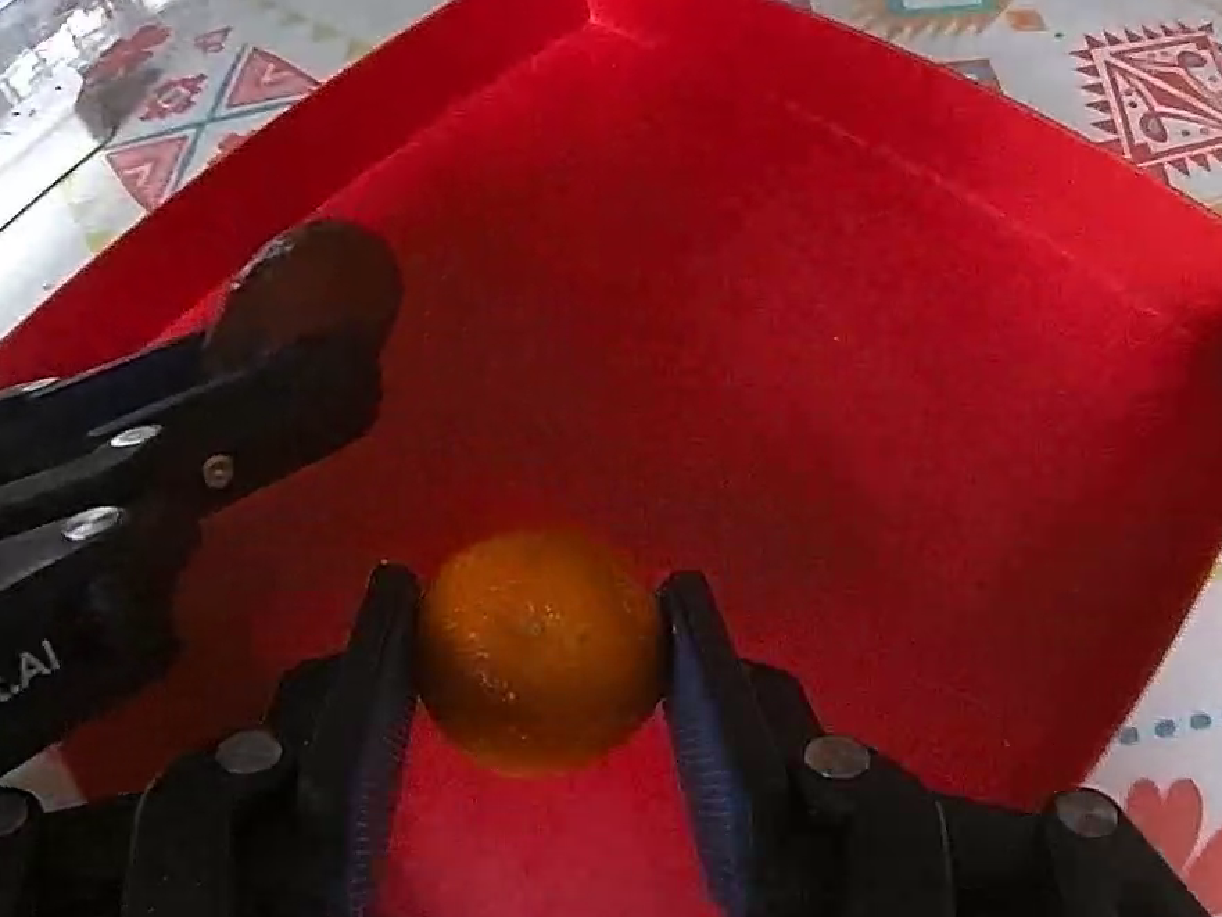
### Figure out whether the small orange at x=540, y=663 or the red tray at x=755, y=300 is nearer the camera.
The small orange

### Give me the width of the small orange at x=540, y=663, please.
3.2cm

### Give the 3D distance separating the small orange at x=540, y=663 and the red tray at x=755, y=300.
11.2cm

